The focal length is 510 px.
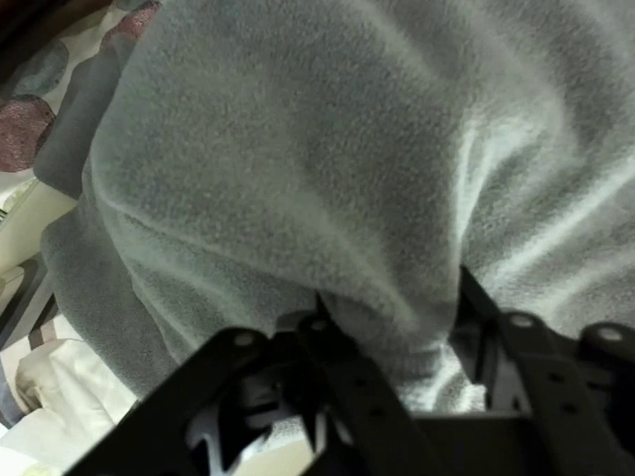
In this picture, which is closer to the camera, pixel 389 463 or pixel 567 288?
pixel 389 463

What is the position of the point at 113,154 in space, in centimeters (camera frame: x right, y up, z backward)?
(-6.0, 2.4, -14.8)

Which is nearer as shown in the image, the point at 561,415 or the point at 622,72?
the point at 561,415

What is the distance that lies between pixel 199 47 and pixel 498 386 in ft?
0.402

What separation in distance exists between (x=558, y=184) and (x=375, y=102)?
6.3 centimetres

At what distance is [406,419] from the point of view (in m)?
0.087

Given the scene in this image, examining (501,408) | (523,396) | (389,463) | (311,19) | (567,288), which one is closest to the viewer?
(389,463)

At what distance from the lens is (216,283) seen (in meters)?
0.153

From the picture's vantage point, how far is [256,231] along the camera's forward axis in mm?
133

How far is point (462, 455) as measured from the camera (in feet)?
0.287

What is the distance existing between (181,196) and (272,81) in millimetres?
41

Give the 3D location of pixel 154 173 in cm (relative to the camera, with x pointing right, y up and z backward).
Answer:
(-4.6, 1.8, -14.3)

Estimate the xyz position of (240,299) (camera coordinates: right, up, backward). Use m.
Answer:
(-0.023, -0.018, -0.152)

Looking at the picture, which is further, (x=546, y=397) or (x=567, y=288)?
(x=567, y=288)

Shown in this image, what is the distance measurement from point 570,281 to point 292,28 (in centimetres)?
11.6

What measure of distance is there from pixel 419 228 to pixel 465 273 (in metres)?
0.037

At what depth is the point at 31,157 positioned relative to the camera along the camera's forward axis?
804mm

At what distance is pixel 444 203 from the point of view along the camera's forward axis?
0.130m

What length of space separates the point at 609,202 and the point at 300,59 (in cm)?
10.5

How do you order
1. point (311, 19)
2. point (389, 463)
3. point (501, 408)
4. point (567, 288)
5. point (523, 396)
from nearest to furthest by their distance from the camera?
point (389, 463) → point (523, 396) → point (501, 408) → point (311, 19) → point (567, 288)

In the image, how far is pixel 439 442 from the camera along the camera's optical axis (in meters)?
0.090

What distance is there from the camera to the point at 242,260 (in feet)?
0.458

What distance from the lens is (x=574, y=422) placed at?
3.38 inches
